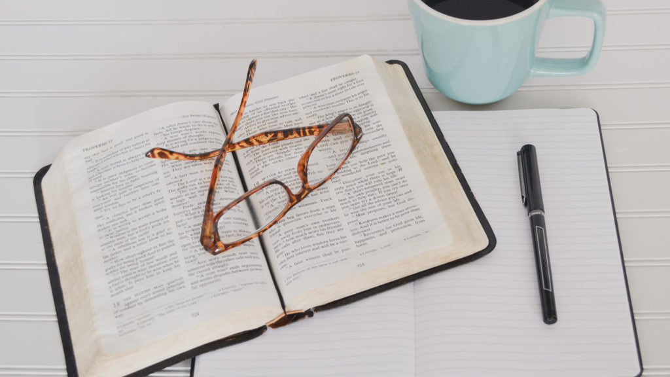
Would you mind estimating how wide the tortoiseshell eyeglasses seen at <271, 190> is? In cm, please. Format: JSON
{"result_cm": 13.7}
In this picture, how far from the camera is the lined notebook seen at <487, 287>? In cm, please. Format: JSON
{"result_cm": 60.1}
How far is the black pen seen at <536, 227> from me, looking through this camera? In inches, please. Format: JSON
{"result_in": 24.1}
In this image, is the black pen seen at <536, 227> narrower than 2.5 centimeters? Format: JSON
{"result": true}
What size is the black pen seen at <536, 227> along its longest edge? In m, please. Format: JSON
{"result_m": 0.135}
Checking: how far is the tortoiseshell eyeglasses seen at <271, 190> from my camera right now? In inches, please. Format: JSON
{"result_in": 24.8}
